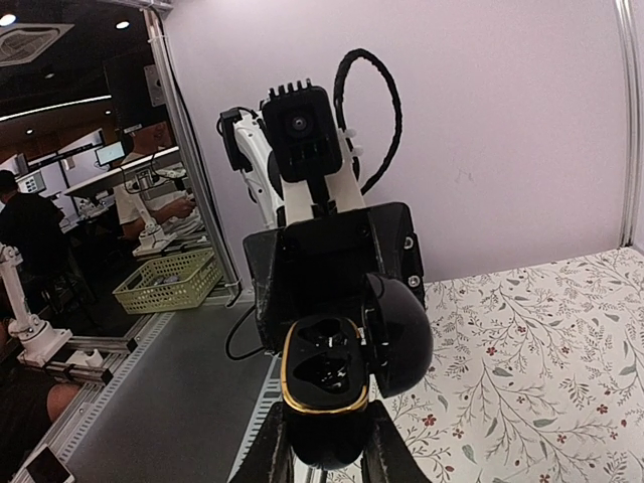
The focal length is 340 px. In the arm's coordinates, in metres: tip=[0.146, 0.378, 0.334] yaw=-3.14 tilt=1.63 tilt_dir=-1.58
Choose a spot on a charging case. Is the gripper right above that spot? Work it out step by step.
Charging case: pixel (322, 367)
Going straight down, the gripper lands at: (328, 415)
Gap right in the picture ≈ 0.003 m
Gap up in the picture ≈ 0.002 m
Picture right, in the arm's axes = (cos(yaw), sin(yaw)) = (cos(-3.14), sin(-3.14)) = (-1.000, -0.002)
Picture up, in the arm's axes = (-sin(yaw), cos(yaw)) = (0.002, -1.000)
Move = gap right × picture right + gap up × picture up = 0.003 × (-1.000, -0.002) + 0.002 × (0.002, -1.000) = (-0.003, -0.002) m
New position = tip + move = (0.146, 0.378) + (-0.003, -0.002) = (0.143, 0.376) m
Distance to move = √((-0.003)² + (-0.002)²) = 0.004 m
Lined up (within 0.02 m)? 0.004 < 0.02, so yes
